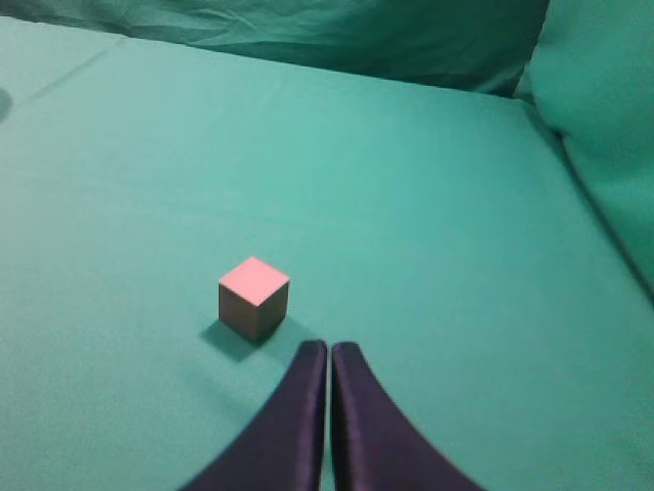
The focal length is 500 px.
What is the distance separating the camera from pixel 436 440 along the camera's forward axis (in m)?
0.237

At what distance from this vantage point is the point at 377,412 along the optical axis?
8.4 centimetres

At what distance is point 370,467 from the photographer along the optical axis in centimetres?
6.9

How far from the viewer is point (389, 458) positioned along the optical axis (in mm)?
71

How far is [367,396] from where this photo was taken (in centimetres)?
8.9

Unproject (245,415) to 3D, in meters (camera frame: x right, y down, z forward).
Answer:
(-0.039, 0.088, 0.235)

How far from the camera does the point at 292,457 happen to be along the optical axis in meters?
0.071

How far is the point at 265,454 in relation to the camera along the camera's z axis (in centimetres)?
7.2

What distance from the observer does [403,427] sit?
0.080 metres

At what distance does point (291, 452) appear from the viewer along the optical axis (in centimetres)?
7.2
